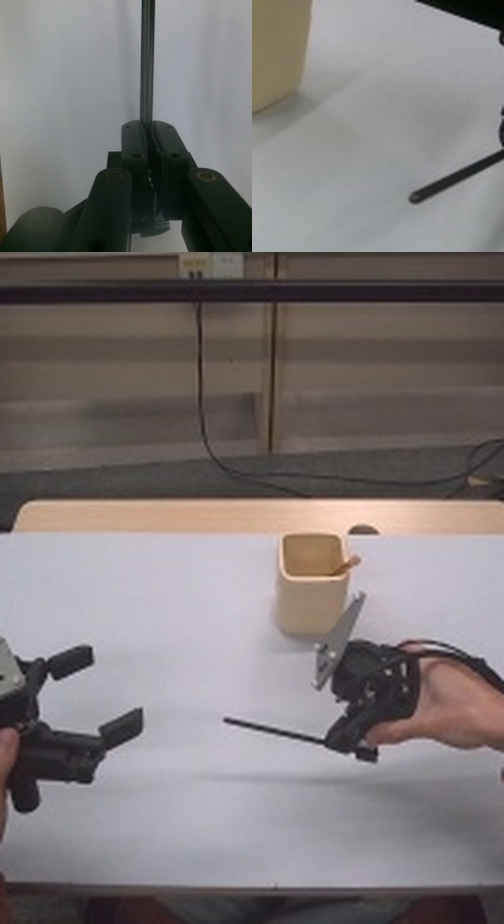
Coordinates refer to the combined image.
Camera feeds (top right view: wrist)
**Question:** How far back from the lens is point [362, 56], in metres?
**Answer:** Approx. 0.508 m.

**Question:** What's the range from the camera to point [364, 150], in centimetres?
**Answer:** Approx. 37.9 cm.

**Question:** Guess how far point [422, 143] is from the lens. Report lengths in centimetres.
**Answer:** Approx. 40.3 cm.

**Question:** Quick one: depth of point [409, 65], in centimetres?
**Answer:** Approx. 51.3 cm.

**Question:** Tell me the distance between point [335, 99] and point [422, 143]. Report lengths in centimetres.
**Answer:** Approx. 8.6 cm.

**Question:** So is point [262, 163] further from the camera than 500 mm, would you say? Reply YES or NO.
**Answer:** NO.

